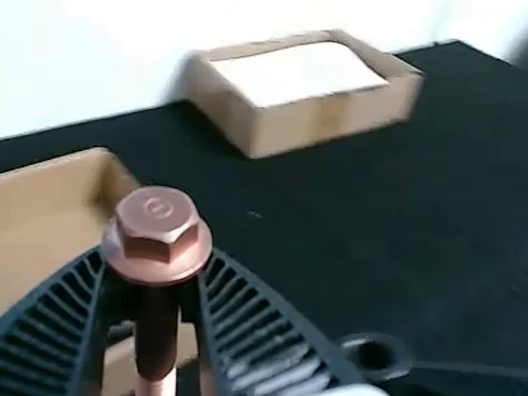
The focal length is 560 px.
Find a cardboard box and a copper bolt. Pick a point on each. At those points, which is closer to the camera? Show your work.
Cardboard box: at (261, 130), depth ≈ 45.0 cm
Copper bolt: at (155, 240), depth ≈ 10.4 cm
Depths: 10.4 < 45.0
Answer: copper bolt
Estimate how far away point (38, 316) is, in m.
0.098
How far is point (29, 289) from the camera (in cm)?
34.5
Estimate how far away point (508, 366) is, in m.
0.333
